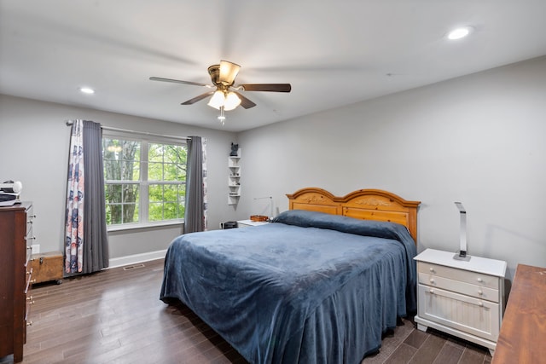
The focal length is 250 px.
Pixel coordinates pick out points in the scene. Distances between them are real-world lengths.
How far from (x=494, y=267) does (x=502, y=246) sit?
0.40 meters

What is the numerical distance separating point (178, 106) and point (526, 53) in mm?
3845

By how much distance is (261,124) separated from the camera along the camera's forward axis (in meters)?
4.88

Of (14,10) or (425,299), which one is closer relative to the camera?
(14,10)

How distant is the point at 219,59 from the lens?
2.26 m

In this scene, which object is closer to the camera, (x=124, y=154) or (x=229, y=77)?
(x=229, y=77)

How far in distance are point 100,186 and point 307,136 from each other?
3.28m

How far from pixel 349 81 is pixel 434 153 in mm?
1246

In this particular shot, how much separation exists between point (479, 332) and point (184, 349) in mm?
2381

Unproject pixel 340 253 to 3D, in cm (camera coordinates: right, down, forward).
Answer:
(58, 61, 215)

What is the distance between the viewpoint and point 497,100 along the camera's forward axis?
7.95ft

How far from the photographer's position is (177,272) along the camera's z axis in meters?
2.64

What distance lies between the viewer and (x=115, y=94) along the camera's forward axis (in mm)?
3168

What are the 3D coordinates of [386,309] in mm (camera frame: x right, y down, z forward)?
(977, 1098, 2164)

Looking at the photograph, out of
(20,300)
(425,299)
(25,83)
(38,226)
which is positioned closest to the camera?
(20,300)

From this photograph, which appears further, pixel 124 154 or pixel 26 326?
pixel 124 154

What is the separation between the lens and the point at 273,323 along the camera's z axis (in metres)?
1.54

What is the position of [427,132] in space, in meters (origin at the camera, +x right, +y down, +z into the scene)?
(1.75, -0.56, 2.86)

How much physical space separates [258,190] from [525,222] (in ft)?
12.4

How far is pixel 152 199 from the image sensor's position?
448cm

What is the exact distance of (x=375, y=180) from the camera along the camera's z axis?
3305 mm

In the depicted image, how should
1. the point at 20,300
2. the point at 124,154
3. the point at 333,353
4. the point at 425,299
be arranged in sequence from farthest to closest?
the point at 124,154 > the point at 425,299 > the point at 20,300 > the point at 333,353

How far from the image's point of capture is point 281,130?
15.1 feet
